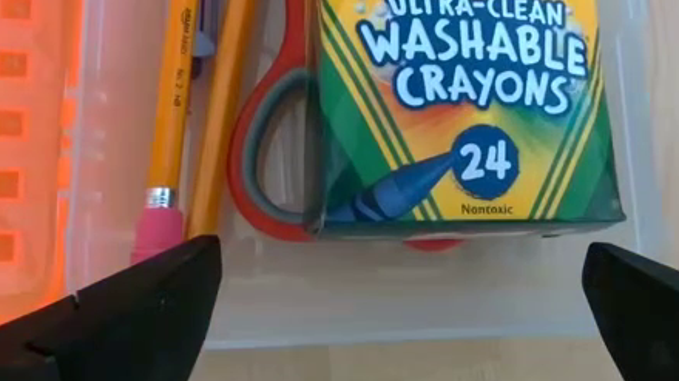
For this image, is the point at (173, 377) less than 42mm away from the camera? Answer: No
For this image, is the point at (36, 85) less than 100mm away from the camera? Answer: No
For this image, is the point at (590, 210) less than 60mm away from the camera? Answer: No
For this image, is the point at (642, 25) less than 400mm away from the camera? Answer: Yes
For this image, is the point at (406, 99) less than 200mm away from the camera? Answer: Yes
